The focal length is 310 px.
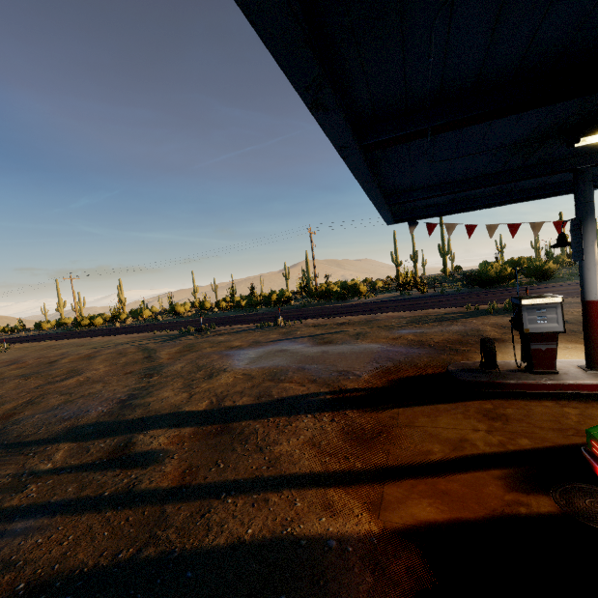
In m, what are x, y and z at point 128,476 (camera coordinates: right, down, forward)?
(-2.54, 2.64, 4.55)

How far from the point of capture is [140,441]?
5653mm

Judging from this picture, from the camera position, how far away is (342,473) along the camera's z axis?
4074 millimetres

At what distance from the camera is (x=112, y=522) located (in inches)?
145

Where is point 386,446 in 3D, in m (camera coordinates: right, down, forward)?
(1.30, 2.20, 4.58)

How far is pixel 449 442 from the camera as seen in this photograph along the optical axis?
4519 millimetres

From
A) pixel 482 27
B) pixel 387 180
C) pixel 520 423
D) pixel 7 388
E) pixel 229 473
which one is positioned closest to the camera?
pixel 482 27

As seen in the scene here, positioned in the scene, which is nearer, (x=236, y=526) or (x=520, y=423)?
(x=236, y=526)

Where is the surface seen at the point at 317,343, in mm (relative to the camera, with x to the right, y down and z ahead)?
(742, 1824, 12606)

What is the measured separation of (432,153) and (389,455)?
4.56 m

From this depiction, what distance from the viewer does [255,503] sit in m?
3.67

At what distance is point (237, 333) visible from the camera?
17.9m

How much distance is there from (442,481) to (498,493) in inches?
21.8

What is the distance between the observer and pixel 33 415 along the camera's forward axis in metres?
8.17

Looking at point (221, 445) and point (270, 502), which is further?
point (221, 445)

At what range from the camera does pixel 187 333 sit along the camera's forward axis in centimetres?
2102

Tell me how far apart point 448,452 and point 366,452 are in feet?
3.65

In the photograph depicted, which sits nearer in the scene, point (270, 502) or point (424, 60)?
point (424, 60)

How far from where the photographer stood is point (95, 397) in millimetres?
9013

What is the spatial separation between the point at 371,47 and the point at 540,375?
6.59m

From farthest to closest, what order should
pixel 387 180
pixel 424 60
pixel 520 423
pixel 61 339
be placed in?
pixel 61 339, pixel 387 180, pixel 520 423, pixel 424 60

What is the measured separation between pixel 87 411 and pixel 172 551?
6247 millimetres

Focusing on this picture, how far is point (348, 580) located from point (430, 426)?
3031 millimetres
